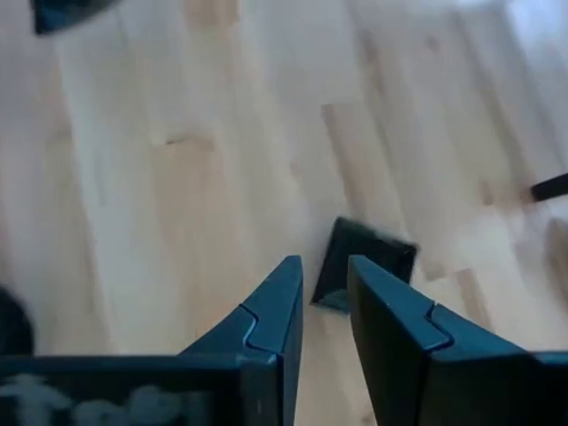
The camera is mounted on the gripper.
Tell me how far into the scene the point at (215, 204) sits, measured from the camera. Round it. approximately 27 centimetres
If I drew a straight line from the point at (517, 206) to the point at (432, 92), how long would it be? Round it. approximately 12 centimetres
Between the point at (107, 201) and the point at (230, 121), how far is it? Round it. approximately 10 centimetres
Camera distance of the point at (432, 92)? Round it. approximately 33 centimetres
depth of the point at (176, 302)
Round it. approximately 25 centimetres
